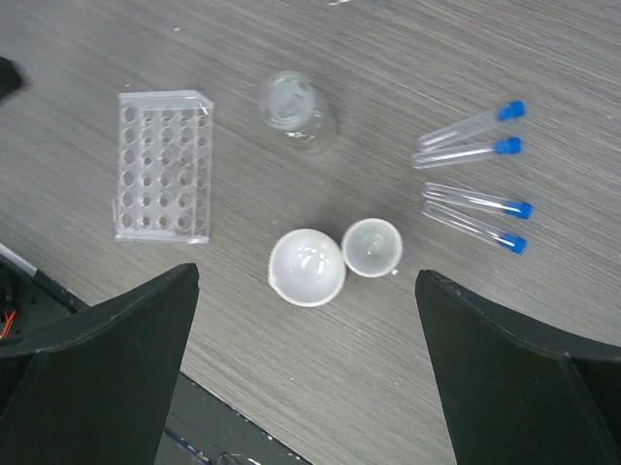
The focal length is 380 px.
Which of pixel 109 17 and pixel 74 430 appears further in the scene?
pixel 109 17

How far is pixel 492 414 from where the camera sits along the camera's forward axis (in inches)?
3.42

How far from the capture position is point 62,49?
387 millimetres

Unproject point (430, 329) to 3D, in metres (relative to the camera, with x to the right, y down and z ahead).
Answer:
(0.041, 0.034, 0.132)

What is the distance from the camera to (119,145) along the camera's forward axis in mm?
376

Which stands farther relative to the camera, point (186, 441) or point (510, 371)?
point (186, 441)

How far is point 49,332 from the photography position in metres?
0.081

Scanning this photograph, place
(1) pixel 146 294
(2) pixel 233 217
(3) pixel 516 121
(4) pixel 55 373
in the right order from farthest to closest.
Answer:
(2) pixel 233 217 → (3) pixel 516 121 → (1) pixel 146 294 → (4) pixel 55 373

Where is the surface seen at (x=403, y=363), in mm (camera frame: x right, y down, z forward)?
(78, 113, 325)

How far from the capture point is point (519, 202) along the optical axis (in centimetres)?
29.7

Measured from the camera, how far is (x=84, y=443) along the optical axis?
78 mm

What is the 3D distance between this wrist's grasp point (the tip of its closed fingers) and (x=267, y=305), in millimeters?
209

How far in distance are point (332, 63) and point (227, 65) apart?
98mm

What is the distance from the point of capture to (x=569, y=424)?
63 mm

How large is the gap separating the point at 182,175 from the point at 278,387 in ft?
0.718

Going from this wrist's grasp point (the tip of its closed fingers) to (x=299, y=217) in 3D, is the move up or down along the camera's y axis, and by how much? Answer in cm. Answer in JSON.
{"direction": "up", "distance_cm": 3.1}

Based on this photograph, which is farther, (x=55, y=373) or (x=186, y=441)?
(x=186, y=441)

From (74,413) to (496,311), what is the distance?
9.8cm

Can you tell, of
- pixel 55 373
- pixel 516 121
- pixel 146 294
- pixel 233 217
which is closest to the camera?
pixel 55 373

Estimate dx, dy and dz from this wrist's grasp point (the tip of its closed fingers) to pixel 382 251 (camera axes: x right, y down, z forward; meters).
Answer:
(0.059, -0.003, 0.151)

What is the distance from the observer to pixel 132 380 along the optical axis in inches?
3.80

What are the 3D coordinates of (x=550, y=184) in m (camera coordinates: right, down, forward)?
(0.189, -0.038, 0.298)

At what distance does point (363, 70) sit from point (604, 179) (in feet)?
0.688

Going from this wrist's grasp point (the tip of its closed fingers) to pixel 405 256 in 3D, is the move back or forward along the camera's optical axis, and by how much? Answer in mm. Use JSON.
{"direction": "forward", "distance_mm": 173}

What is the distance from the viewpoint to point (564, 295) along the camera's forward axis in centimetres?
29.8

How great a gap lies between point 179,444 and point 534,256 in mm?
366

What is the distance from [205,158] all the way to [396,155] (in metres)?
0.176
